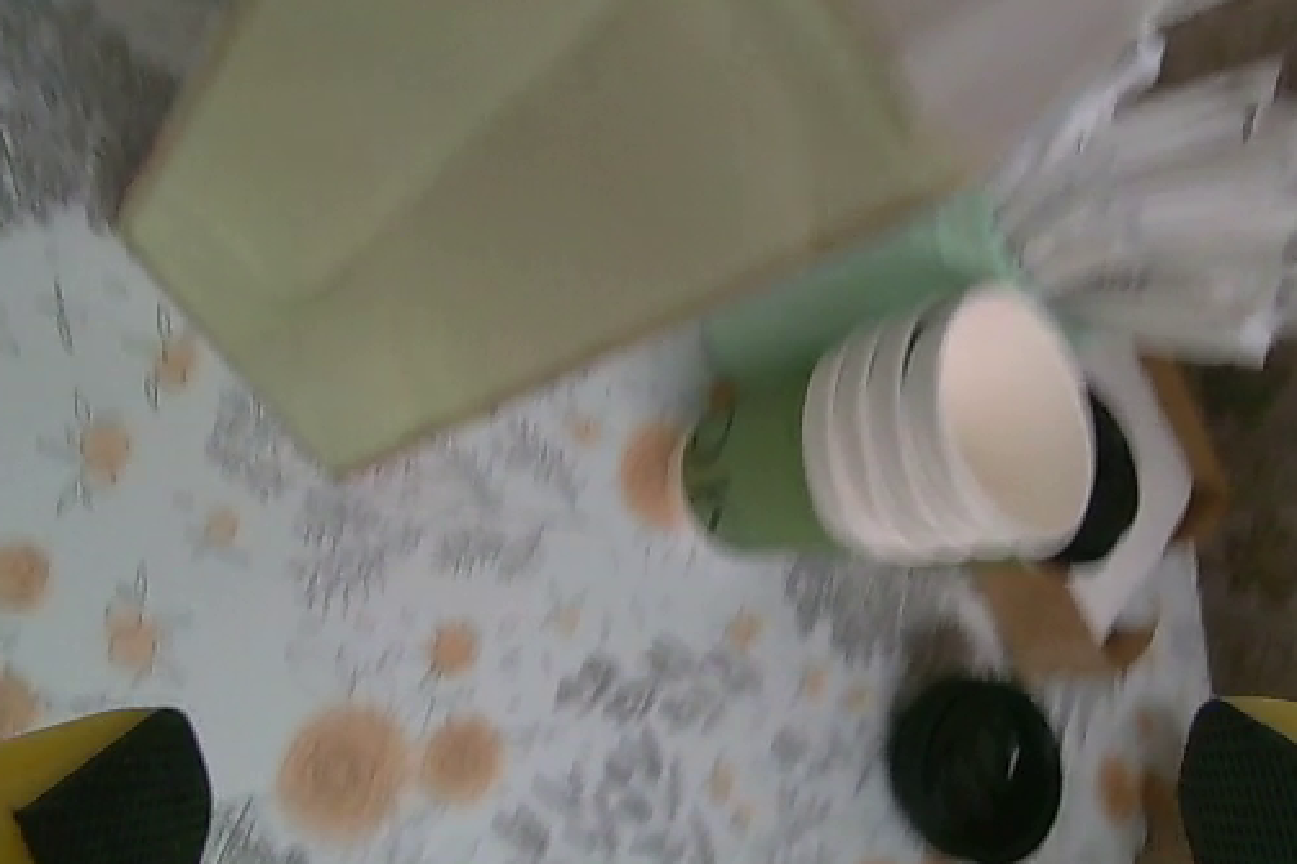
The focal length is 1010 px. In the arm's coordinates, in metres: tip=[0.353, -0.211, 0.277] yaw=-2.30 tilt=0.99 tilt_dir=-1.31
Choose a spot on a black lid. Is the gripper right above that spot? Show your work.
Black lid: at (975, 762)
Going straight down, the gripper lands at: (110, 733)
Offset right in the picture ~ 0.373 m
Offset up in the picture ~ -0.020 m
Picture right, in the arm's axes = (cos(yaw), sin(yaw)) = (cos(-2.30), sin(-2.30)) = (-0.666, -0.746)
Picture up, in the arm's axes = (-sin(yaw), cos(yaw)) = (0.746, -0.666)
Move = offset right * picture right + offset up * picture up = 0.373 * (-0.666, -0.746) + (-0.020) * (0.746, -0.666) = (-0.263, -0.265) m
New position = tip + move = (0.353, -0.211) + (-0.263, -0.265) = (0.090, -0.476) m
Distance to move = sqrt((-0.263)**2 + (-0.265)**2) = 0.373 m
Lined up (within 0.02 m)? 0.373 >= 0.02, so no
